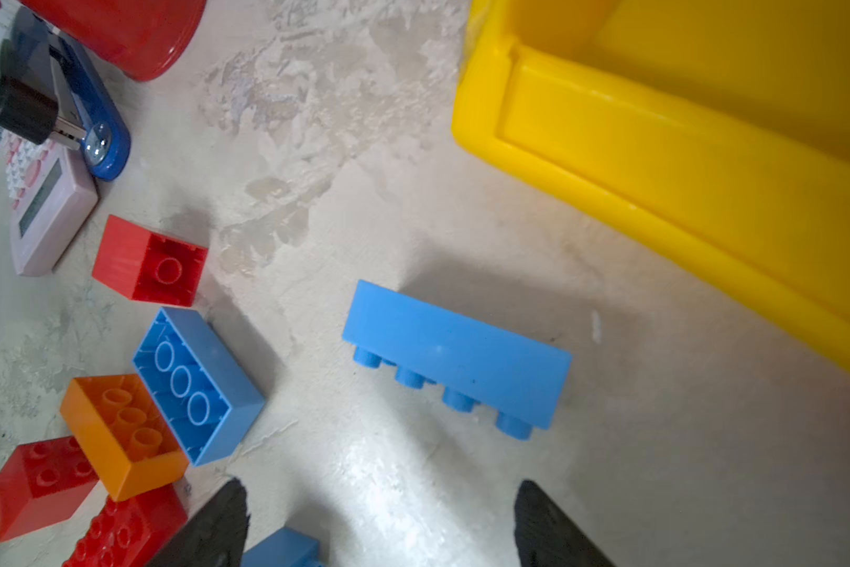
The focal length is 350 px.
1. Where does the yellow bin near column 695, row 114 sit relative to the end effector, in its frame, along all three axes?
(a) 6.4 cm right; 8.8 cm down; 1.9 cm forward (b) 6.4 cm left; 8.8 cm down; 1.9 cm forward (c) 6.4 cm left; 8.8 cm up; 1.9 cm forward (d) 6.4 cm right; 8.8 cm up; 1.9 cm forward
(d) 6.4 cm right; 8.8 cm up; 1.9 cm forward
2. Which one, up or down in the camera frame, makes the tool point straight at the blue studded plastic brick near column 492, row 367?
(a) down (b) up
(b) up
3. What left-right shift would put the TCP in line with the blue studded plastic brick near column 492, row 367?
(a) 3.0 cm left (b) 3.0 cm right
(b) 3.0 cm right
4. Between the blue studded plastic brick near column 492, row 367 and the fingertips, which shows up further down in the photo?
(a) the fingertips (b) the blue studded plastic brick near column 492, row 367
(a) the fingertips
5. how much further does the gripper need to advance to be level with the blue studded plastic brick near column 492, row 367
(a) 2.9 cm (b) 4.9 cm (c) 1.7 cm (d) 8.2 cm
(c) 1.7 cm
